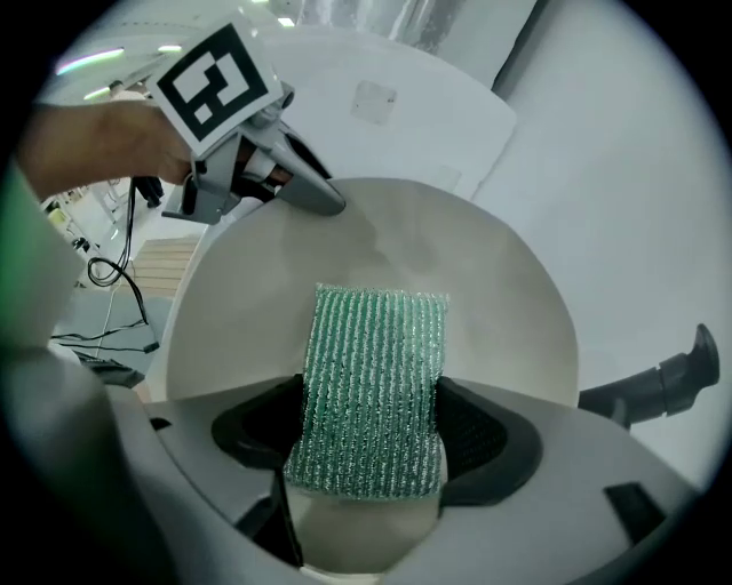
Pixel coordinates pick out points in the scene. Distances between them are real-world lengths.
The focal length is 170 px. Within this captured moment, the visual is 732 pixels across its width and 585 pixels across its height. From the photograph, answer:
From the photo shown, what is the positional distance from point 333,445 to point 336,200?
190 millimetres

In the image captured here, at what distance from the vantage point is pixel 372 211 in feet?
0.621

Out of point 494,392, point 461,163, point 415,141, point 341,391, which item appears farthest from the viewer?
point 461,163

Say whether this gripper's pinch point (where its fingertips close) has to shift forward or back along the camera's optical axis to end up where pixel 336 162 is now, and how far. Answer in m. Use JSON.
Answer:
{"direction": "forward", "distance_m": 0.139}

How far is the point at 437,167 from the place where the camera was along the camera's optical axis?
0.258 metres

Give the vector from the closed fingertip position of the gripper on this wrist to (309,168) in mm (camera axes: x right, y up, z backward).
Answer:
(-44, 160, -21)

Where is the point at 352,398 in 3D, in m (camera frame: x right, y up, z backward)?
(-0.007, -0.051, -0.074)

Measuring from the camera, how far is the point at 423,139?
8.63 inches

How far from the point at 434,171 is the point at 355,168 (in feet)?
0.466

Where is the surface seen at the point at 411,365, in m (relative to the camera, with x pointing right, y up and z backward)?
(0.021, -0.035, -0.079)

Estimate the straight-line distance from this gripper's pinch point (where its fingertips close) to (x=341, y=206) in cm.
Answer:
15.8

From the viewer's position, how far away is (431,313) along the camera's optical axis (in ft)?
0.301

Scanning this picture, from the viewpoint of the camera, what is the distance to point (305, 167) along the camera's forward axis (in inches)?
4.81

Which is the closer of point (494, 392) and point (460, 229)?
point (494, 392)

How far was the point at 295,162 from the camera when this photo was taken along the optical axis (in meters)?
0.110

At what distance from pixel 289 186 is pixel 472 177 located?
33.3cm

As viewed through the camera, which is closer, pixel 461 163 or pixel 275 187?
pixel 275 187

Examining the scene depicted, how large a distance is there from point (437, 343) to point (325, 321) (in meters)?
0.061

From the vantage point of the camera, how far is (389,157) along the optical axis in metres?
0.244

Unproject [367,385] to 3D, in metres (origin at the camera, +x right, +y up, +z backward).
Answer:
(0.000, -0.045, -0.076)

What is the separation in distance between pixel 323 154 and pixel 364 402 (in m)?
0.323

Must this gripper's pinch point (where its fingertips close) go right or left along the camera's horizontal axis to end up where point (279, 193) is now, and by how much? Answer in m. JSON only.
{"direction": "left", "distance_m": 0.067}

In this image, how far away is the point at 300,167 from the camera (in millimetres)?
114

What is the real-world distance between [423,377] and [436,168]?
33.5 centimetres

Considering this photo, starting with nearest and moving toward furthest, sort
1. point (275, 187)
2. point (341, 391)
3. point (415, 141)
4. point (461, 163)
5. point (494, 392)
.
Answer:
point (494, 392), point (341, 391), point (275, 187), point (415, 141), point (461, 163)

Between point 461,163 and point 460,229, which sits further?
point 461,163

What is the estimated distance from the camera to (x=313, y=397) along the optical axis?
0.076 meters
